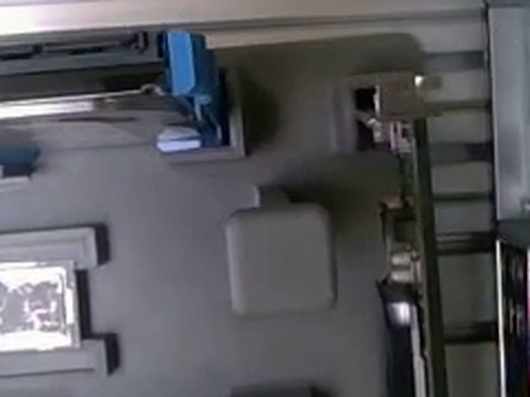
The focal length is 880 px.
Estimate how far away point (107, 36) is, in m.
0.224
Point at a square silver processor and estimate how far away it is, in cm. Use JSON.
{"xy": [34, 309], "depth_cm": 35.9}
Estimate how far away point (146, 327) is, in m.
0.371
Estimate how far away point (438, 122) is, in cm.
37.9
